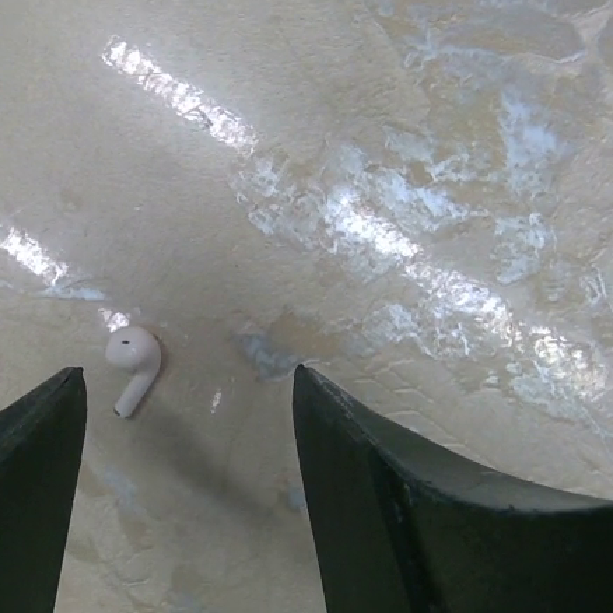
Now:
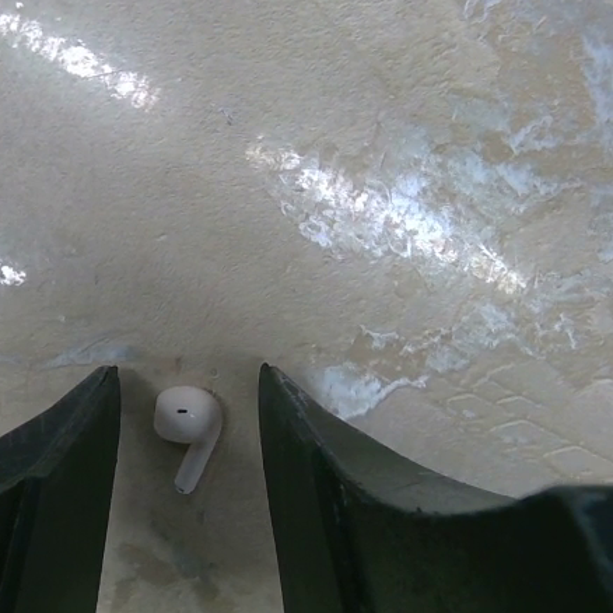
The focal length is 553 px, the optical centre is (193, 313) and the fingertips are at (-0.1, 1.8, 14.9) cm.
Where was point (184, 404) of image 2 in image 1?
[129, 338]
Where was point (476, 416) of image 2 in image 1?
[374, 400]
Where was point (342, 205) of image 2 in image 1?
[285, 202]
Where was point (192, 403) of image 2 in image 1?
[136, 339]
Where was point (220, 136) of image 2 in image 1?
[198, 135]
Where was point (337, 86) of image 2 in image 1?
[295, 107]
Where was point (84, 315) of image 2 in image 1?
[71, 259]
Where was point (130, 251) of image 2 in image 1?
[115, 214]
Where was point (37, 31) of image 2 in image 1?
[76, 39]
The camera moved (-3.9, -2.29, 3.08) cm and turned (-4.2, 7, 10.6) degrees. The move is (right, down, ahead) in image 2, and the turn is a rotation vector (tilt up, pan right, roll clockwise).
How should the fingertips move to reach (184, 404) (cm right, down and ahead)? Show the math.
Match in image 1: (129, 338)
Lens distortion: small
With the camera's turn undone = (129, 338) rotated by (4.2, -7, -10.6) degrees = (62, 316)
Shift in x = 62 - 184 = -122 px
Pixels from centre = 62 - 193 = -131 px
Depth = (focal length * move right - pixels from centre * move ahead) / shift = (553 * (-3.9) - (-131) * 3.08) / (-122) = (-2156.7 - (-403.48)) / (-122) = -1753.22 / (-122) = 14.4 cm
Right of the camera = (x - centre x) * depth / focal length = (184 - 193) * 14.4 / 553 = -0.2 cm
Down from the camera = (y - centre y) * depth / focal length = (404 - 313) * 14.4 / 553 = 2.4 cm
From the fingertips = (right, down, depth) - fingertips = (-0.2, 2.4, 14.4) - (-0.1, 1.8, 14.9) = (-0.1, 0.6, -0.5) cm
Between the fingers? yes
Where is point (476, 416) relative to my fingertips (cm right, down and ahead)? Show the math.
Match in image 1: (374, 400)
Lens distortion: small
With the camera's turn undone = (374, 400) rotated by (4.2, -7, -10.6) degrees = (310, 330)
Shift in x = 310 - 476 = -166 px
Pixels from centre = 310 - 193 = 117 px
Depth = (focal length * move right - pixels from centre * move ahead) / shift = (553 * (-3.9) - 117 * 3.08) / (-166) = (-2156.7 - 360.36) / (-166) = -2517.06 / (-166) = 15.2 cm
Right of the camera = (x - centre x) * depth / focal length = (476 - 193) * 15.2 / 553 = 7.8 cm
Down from the camera = (y - centre y) * depth / focal length = (416 - 313) * 15.2 / 553 = 2.8 cm
From the fingertips = (right, down, depth) - fingertips = (7.8, 2.8, 15.2) - (-0.1, 1.8, 14.9) = (7.9, 1.0, 0.3) cm
Between the fingers? no
